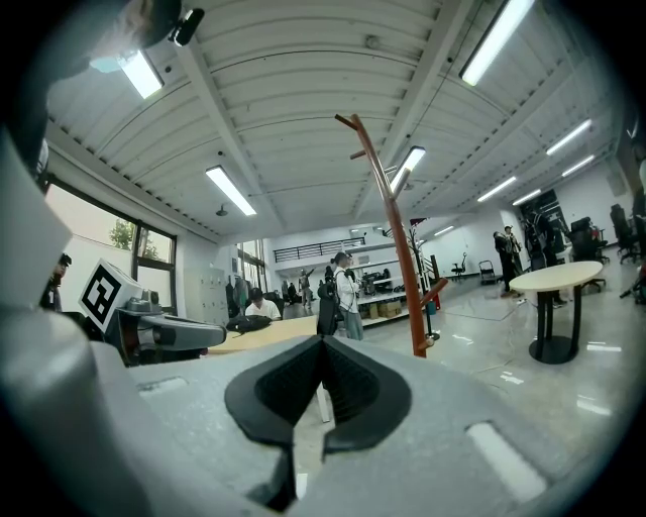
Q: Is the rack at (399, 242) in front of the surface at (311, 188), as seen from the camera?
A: Yep
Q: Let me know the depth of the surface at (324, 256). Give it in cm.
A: 463 cm
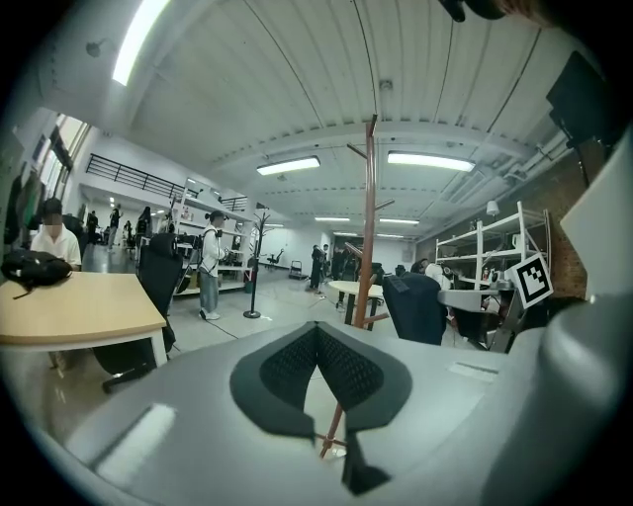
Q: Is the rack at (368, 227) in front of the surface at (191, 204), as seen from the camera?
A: Yep
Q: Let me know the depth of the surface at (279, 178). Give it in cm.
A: 266 cm
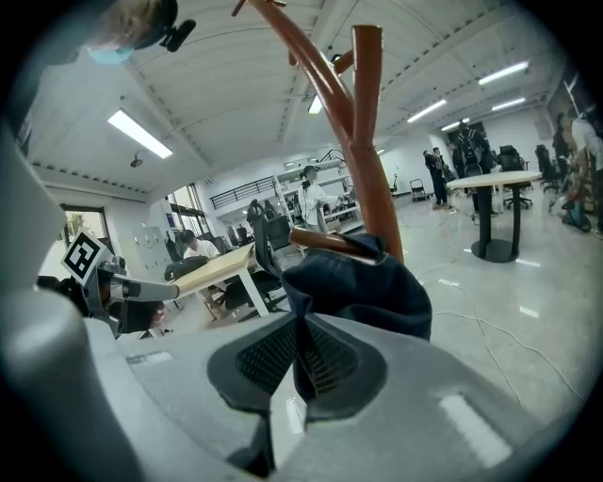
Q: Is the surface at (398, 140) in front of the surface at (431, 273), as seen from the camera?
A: Nope
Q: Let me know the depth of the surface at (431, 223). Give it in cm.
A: 211 cm
